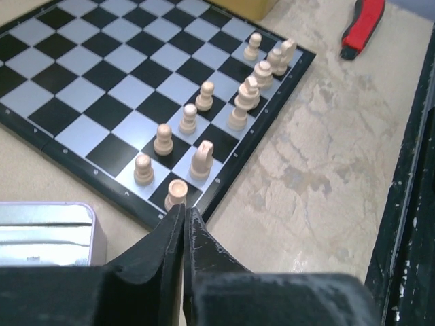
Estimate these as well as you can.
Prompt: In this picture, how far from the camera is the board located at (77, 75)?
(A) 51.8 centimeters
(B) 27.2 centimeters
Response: B

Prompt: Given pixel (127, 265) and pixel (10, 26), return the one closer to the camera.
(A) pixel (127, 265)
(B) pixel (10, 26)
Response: A

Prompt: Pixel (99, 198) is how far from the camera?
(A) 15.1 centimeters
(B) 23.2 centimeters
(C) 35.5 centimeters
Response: B

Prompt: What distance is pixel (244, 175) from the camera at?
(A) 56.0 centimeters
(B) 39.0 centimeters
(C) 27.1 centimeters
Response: C

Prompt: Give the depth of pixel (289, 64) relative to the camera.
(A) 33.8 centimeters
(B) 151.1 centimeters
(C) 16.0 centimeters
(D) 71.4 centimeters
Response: A

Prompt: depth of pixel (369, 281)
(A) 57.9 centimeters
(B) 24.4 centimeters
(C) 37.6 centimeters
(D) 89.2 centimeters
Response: B

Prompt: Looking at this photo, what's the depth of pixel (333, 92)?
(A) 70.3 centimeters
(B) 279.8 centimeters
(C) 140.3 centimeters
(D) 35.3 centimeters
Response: D

